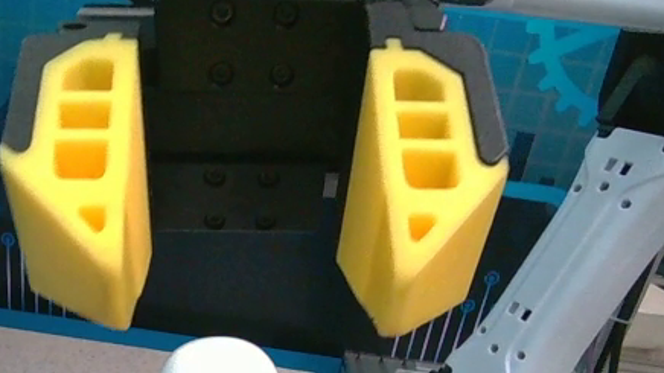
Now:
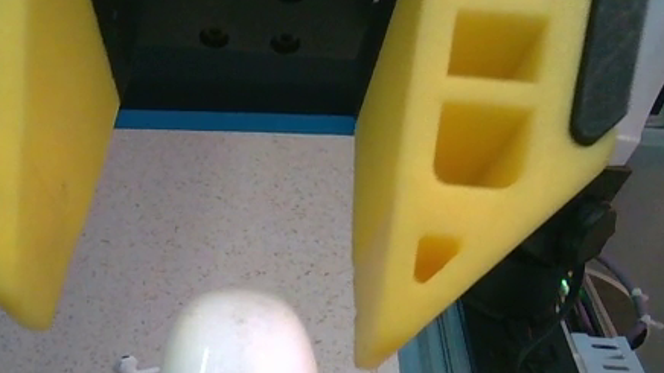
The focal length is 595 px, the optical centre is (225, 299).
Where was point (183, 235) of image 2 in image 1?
out of view
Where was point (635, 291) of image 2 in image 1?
out of view
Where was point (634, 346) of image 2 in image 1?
out of view
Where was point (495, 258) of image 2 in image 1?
moved
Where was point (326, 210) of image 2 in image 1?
out of view
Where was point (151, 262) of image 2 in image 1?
out of view
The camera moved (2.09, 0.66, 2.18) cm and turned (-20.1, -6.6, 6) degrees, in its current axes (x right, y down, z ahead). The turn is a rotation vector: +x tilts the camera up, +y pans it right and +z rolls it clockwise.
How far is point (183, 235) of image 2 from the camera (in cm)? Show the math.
In image 1: out of view, so can't triangulate
Depth ≈ 54.0 cm
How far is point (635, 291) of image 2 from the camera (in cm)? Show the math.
In image 1: out of view, so can't triangulate
Depth ≈ 45.0 cm
